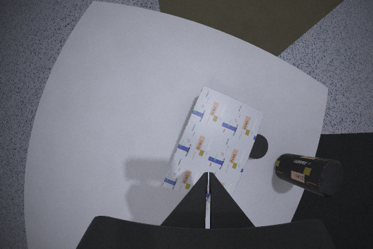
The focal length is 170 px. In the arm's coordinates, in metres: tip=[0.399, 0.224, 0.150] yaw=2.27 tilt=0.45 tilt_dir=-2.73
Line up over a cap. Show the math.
Cap: pixel (259, 147)
Spot straight below the gripper: (199, 159)
Error right in the picture ≈ 0.107 m
Error up in the picture ≈ 0.012 m
Picture right, in the arm's axes = (cos(yaw), sin(yaw)) = (cos(2.27), sin(2.27)) = (-0.644, 0.765)
Picture up, in the arm's axes = (-sin(yaw), cos(yaw)) = (-0.765, -0.644)
Move = error right × picture right + error up × picture up = 0.107 × (-0.644, 0.765) + 0.012 × (-0.765, -0.644) = (-0.078, 0.074) m
Target = tip + move = (0.399, 0.224) + (-0.078, 0.074) = (0.321, 0.298) m
Distance to move = √((-0.078)² + 0.074²) = 0.108 m
Lined up already (within 0.02 m)? 0.108 ≥ 0.02, so no
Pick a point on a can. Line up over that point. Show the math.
Can: pixel (311, 173)
Spot straight below the gripper: (199, 159)
Error right in the picture ≈ 0.151 m
Error up in the picture ≈ -0.021 m
Picture right, in the arm's axes = (cos(yaw), sin(yaw)) = (cos(2.27), sin(2.27)) = (-0.644, 0.765)
Picture up, in the arm's axes = (-sin(yaw), cos(yaw)) = (-0.765, -0.644)
Move = error right × picture right + error up × picture up = 0.151 × (-0.644, 0.765) + (-0.021) × (-0.765, -0.644) = (-0.081, 0.129) m
Target = tip + move = (0.399, 0.224) + (-0.081, 0.129) = (0.318, 0.353) m
Distance to move = √((-0.081)² + 0.129²) = 0.152 m
Lined up already (within 0.02 m)? 0.152 ≥ 0.02, so no
